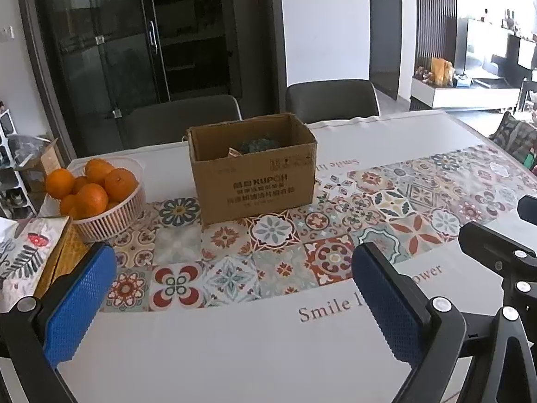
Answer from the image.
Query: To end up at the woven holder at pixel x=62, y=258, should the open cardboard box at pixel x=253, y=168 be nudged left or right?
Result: left
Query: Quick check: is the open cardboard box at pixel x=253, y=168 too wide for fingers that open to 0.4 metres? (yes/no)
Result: no
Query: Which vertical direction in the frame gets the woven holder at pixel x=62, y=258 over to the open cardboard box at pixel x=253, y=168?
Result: up
